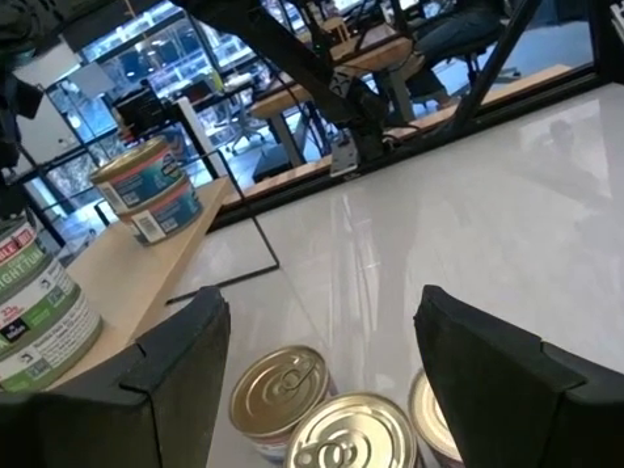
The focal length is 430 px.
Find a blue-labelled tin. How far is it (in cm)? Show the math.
Position in the image: (139, 175)
Edges: (104, 196), (172, 156)
Apparent size = sqrt((172 - 104)^2 + (196 - 156)^2) = 79 px
Real size: about 7.5 cm
Depth = focal length * real size / apparent size = 430 * 7.5 / 79 = 40.8 cm
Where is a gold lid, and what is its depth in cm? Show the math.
Position in the image: (354, 434)
Edges: (295, 430), (413, 430)
Apparent size = 413 - 295 = 118 px
Real size: about 7.9 cm
Depth = focal length * real size / apparent size = 430 * 7.9 / 118 = 28.8 cm
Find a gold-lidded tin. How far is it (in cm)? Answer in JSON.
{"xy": [425, 409], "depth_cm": 26.3}
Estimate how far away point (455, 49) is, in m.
2.102
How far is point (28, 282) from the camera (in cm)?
27.5
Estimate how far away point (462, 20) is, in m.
2.034
